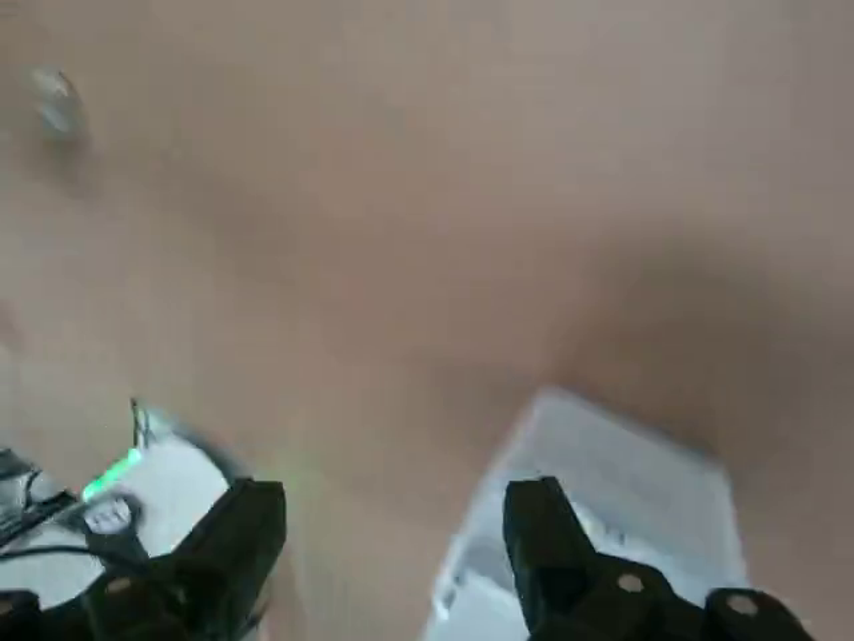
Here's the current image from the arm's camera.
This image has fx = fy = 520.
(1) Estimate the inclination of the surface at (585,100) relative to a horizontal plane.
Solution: 0°
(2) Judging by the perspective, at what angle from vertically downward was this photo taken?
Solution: 31°
